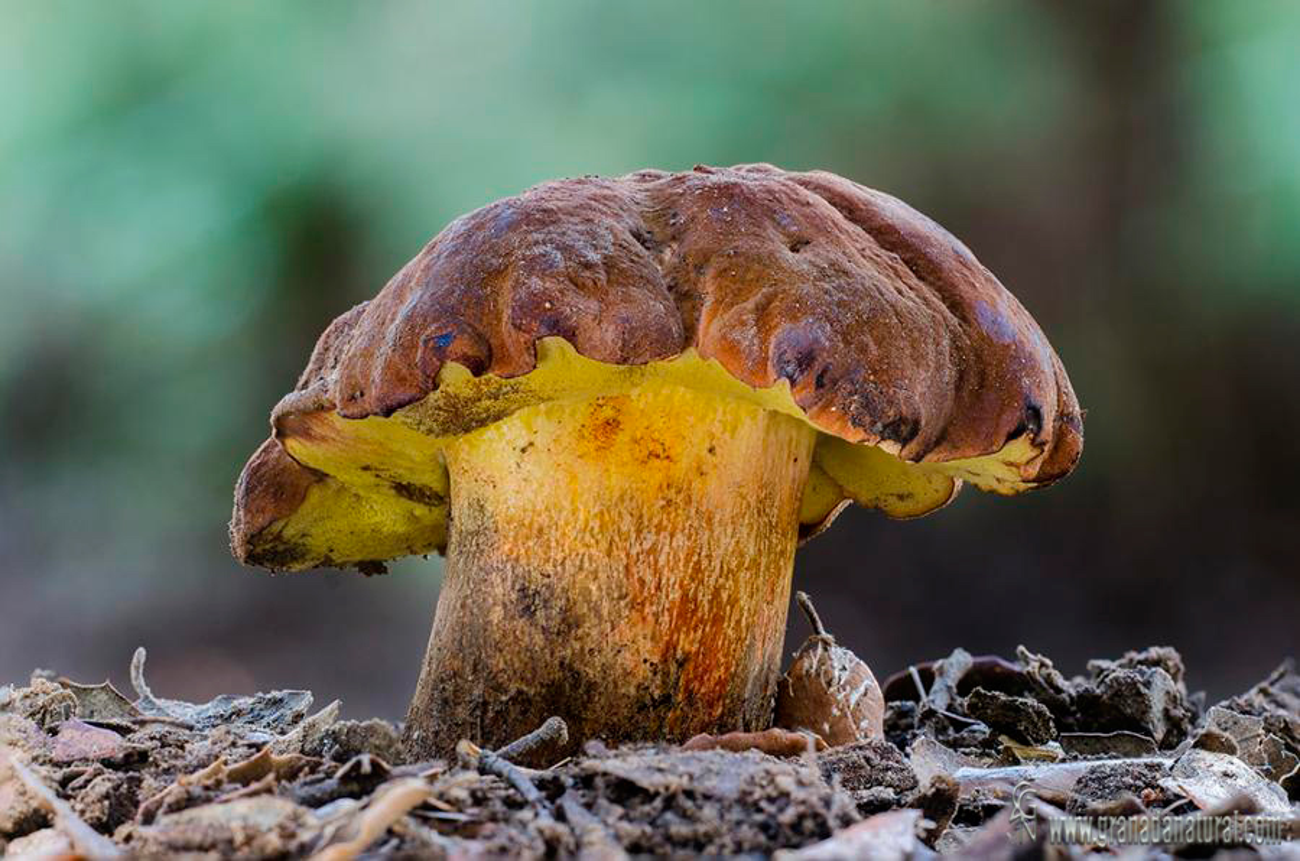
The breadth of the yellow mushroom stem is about 4.9 centimetres.
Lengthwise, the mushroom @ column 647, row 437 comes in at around 10.2 centimetres.
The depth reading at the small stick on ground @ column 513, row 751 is 21.0 centimetres.
